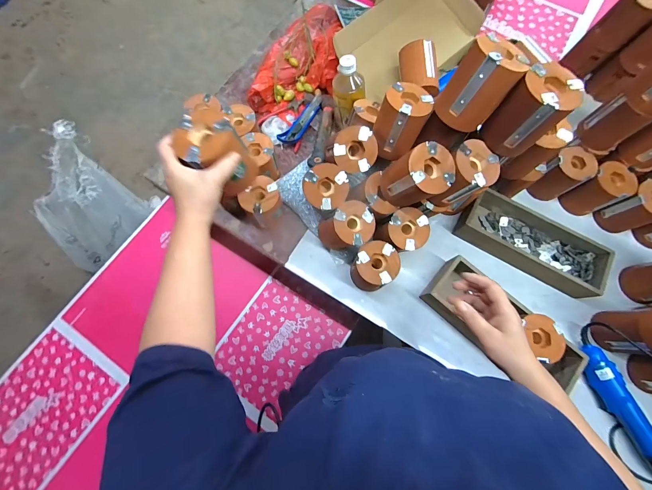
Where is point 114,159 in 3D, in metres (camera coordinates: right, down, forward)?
(-1.093, -0.442, 1.498)

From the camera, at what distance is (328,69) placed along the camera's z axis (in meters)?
0.684

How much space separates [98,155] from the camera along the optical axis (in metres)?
1.484

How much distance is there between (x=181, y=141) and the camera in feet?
1.210

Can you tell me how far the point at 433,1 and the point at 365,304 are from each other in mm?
749

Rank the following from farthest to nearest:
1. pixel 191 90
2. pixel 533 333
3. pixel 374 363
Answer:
1. pixel 191 90
2. pixel 533 333
3. pixel 374 363

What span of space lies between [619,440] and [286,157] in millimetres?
873

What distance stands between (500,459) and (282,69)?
0.792 meters

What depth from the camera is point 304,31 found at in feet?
2.247

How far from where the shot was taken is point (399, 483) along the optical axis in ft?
0.563

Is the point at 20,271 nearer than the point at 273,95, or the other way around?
the point at 273,95

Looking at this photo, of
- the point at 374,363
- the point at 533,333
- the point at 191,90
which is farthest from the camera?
the point at 191,90

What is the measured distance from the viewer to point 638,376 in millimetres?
569

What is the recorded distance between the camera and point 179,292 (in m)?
0.324

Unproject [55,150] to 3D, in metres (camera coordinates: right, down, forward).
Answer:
(-0.765, -0.268, 0.821)

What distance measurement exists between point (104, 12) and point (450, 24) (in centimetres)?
202.4

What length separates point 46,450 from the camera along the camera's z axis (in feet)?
2.424

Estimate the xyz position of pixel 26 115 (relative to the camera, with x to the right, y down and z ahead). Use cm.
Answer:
(-148.4, -64.1, 143.7)

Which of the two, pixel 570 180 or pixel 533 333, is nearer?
pixel 533 333

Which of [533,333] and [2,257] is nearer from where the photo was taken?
[533,333]

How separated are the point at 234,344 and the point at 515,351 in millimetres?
681

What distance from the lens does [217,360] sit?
31.30 inches

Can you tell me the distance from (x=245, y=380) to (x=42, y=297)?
3.846 feet
